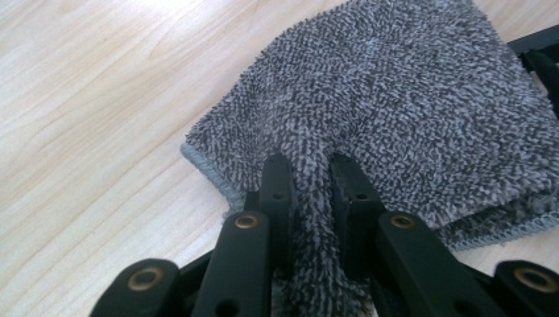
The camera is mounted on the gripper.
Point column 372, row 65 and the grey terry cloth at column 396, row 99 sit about 21mm from each other.
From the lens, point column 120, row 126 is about 163mm away.
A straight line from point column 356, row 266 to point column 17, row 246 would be 170mm long.
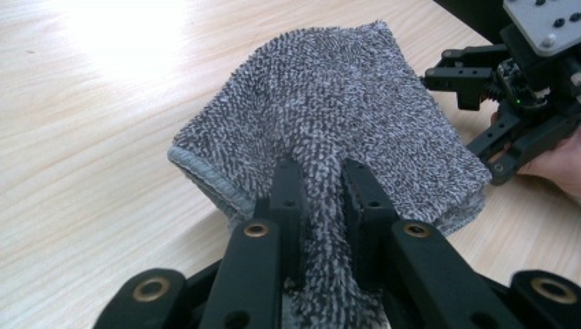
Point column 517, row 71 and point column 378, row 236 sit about 214mm from each other.
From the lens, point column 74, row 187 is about 179mm away.
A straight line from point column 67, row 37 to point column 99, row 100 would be 71mm long.
